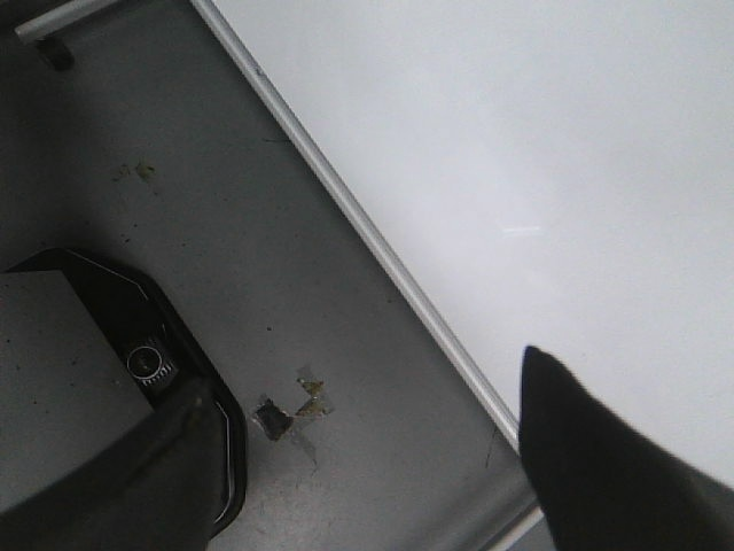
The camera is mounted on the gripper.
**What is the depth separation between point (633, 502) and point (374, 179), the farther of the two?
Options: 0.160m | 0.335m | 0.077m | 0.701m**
0.335m

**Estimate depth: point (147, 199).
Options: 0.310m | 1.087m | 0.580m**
1.087m

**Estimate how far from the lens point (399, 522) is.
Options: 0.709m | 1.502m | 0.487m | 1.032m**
1.032m

